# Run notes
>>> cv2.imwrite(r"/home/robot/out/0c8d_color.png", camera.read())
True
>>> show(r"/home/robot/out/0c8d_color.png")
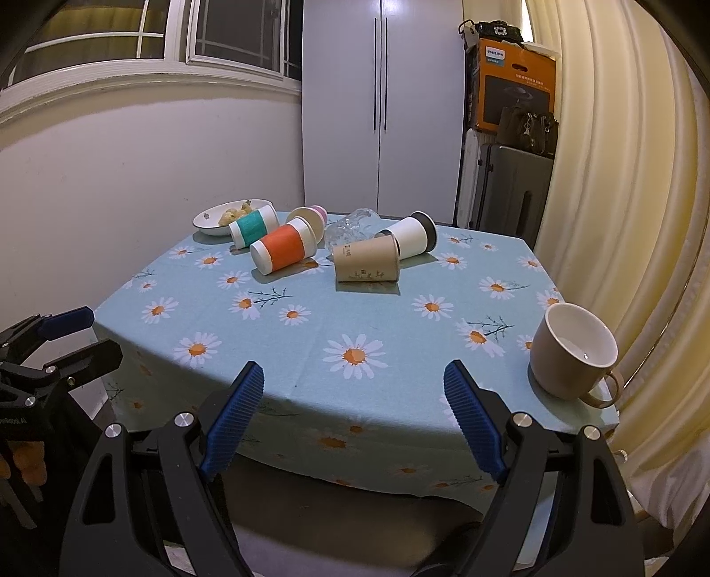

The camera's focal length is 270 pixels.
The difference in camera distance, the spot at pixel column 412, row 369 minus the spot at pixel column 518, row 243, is -27 centimetres.
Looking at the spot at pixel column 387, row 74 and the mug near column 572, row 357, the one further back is the spot at pixel column 387, row 74.
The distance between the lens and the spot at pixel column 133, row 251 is 63 centimetres.
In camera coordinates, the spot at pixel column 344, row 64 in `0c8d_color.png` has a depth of 121 centimetres.
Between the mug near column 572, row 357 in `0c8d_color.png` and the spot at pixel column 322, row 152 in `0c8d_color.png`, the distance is 174 centimetres.
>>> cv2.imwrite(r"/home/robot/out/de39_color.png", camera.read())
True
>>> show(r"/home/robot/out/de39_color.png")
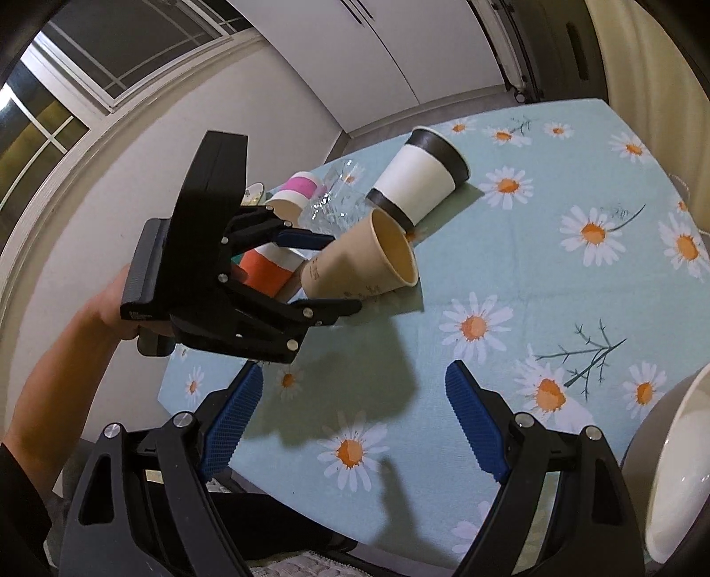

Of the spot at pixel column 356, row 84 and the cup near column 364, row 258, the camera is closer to the cup near column 364, row 258.
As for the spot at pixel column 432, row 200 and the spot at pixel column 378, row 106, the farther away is the spot at pixel column 378, row 106.
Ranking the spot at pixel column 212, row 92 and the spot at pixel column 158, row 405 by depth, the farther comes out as the spot at pixel column 212, row 92.
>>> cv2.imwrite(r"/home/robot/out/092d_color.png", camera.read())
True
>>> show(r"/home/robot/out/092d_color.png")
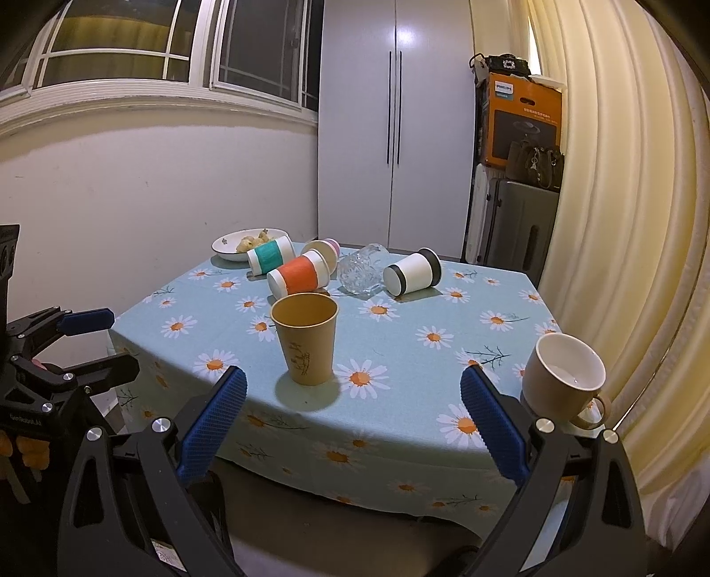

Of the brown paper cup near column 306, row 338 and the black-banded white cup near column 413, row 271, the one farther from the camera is the black-banded white cup.
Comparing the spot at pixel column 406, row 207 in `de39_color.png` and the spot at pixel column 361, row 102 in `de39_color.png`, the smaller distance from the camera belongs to the spot at pixel column 406, row 207 in `de39_color.png`.
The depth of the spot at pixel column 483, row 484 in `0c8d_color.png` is 26 centimetres.
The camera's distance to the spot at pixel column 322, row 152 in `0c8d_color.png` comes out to 157 centimetres.
